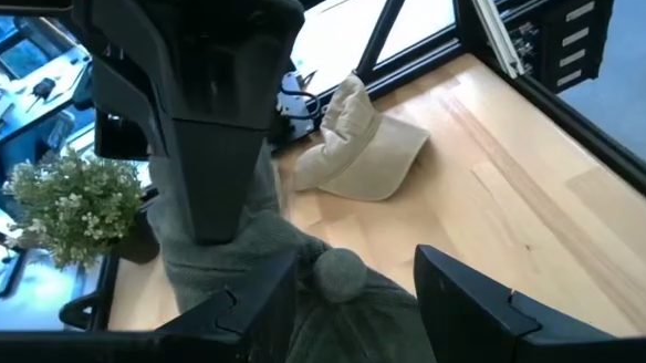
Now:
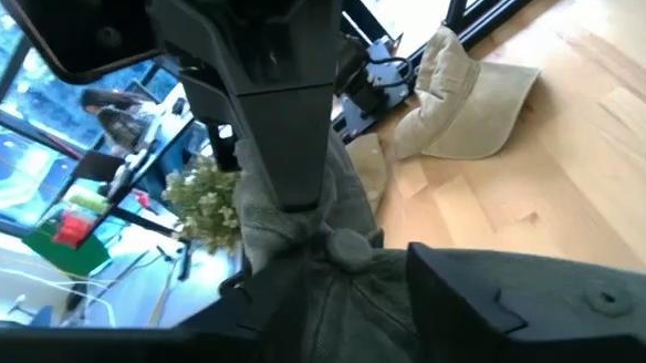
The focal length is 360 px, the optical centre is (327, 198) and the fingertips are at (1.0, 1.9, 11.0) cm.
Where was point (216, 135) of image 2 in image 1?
[104, 118]
